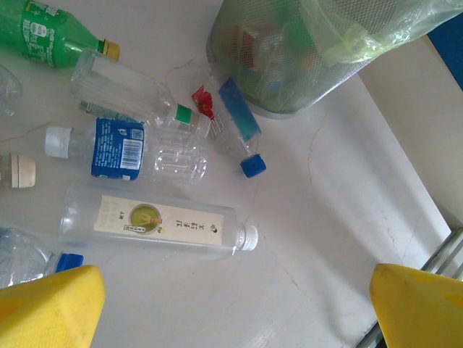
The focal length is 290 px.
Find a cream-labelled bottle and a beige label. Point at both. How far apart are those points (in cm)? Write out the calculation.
Cream-labelled bottle: at (103, 215), depth ≈ 25.3 cm
Beige label: at (131, 217), depth ≈ 26.3 cm
Offset across the image ≈ 2.2 cm
Depth offset = 26.3 − 25.3 = 1.0 cm
Distance = √(offset across the image² + depth offset²) = √(2.2² + 1.0²) = 2.4 cm
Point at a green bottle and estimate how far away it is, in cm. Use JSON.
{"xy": [45, 32], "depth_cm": 29.2}
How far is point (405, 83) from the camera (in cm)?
66.0
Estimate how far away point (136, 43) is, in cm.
40.5
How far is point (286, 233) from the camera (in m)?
0.407
